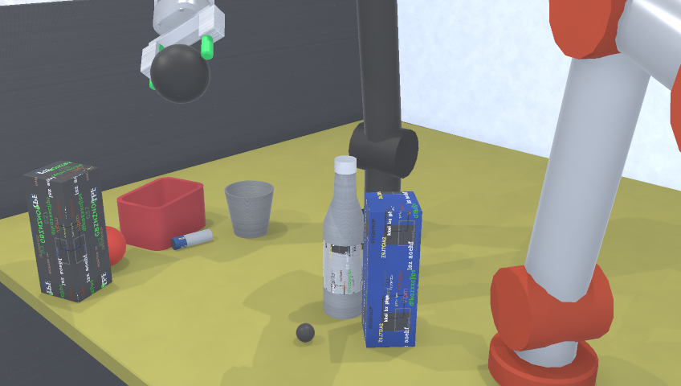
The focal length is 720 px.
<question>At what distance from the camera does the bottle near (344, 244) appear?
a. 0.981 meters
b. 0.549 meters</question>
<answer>a</answer>
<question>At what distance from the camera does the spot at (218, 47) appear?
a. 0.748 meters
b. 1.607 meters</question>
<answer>b</answer>
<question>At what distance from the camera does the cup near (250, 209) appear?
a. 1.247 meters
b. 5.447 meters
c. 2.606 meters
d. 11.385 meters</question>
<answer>a</answer>
